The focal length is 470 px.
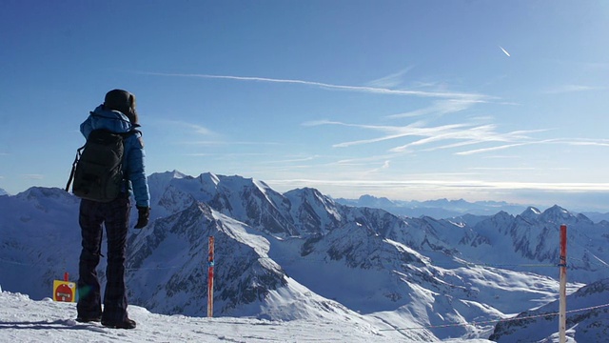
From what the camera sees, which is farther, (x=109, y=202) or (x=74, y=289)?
(x=74, y=289)

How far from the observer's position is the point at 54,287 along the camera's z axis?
51.4 ft

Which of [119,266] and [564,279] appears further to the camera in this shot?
[564,279]

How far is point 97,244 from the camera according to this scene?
689cm

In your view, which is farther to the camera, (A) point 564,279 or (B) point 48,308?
(A) point 564,279

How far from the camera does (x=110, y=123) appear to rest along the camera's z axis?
6477 millimetres

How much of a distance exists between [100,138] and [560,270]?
32.8ft

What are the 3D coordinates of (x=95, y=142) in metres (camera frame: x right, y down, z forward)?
(-2.79, -0.39, 6.32)

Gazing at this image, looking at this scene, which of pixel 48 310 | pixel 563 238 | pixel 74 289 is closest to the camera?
pixel 48 310

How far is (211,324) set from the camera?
988cm

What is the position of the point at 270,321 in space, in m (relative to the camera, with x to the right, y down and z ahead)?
(-0.82, 3.65, 11.52)

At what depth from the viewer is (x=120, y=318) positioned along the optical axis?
6.95m

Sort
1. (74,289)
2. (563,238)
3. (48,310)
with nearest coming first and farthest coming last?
(48,310) < (563,238) < (74,289)

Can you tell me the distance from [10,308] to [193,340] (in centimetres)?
336

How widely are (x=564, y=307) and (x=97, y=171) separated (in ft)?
33.2

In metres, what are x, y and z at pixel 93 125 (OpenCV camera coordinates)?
(-2.91, -0.64, 6.53)

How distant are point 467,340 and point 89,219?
9.48 meters

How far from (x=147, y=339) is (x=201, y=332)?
1799mm

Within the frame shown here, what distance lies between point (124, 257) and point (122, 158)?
4.94ft

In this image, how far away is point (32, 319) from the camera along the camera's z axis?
7.17 meters

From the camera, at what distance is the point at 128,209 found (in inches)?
269

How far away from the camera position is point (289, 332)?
10.0 metres

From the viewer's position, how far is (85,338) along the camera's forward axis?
6121 millimetres
